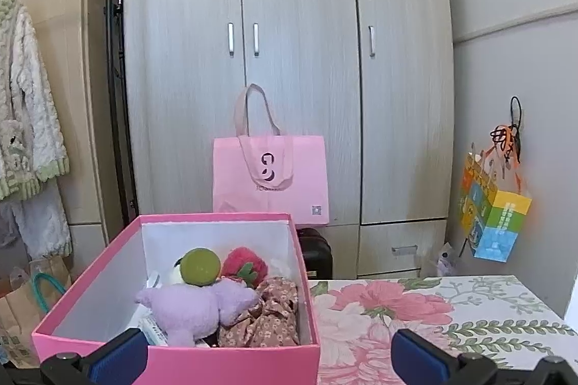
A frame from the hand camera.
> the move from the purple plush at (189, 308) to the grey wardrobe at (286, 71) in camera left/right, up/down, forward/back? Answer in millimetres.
right by 131 mm, up by 557 mm, forward by 674 mm
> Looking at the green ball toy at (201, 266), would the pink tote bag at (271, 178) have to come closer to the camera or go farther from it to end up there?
closer
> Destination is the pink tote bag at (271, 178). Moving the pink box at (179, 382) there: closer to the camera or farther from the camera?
farther
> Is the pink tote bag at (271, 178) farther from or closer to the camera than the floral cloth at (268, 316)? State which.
farther
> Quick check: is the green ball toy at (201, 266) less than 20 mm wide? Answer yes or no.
no
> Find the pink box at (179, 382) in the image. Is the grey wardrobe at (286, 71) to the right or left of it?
right
